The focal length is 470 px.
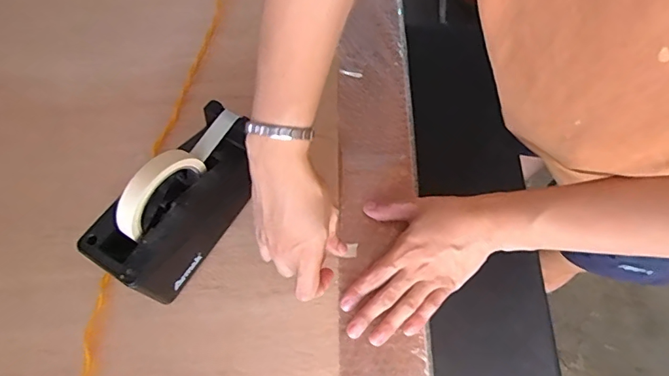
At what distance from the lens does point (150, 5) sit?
2.245ft

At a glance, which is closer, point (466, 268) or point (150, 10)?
point (466, 268)

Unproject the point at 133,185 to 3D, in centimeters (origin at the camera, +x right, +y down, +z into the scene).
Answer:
(-17.6, -0.2, 41.3)

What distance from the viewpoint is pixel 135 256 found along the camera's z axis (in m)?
0.426

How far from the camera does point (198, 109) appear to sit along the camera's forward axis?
594 mm

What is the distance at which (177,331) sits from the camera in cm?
48.9

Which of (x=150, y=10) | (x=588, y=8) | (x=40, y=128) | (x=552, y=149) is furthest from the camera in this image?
(x=150, y=10)

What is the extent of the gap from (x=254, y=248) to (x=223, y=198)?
69mm

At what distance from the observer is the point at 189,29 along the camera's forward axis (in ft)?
2.168

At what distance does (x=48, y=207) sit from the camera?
0.554 metres

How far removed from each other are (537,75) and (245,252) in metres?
0.336

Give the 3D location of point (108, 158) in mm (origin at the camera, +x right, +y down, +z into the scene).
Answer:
(-278, -36, 577)

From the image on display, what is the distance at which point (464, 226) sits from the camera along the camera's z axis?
1.450 ft

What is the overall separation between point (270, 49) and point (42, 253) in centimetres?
36.7

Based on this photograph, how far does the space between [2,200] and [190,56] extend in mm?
289

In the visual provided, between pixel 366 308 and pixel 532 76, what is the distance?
10.26 inches

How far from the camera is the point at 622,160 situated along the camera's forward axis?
326 millimetres

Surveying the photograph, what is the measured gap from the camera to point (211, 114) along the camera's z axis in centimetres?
49.2

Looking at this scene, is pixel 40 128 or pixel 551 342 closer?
pixel 551 342

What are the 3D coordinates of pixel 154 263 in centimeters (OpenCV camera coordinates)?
(-16.6, 7.0, 43.3)

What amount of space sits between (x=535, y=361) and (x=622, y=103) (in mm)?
301

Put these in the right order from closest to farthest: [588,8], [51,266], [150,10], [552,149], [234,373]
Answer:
[588,8] < [552,149] < [234,373] < [51,266] < [150,10]

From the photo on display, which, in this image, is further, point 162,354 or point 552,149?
point 162,354
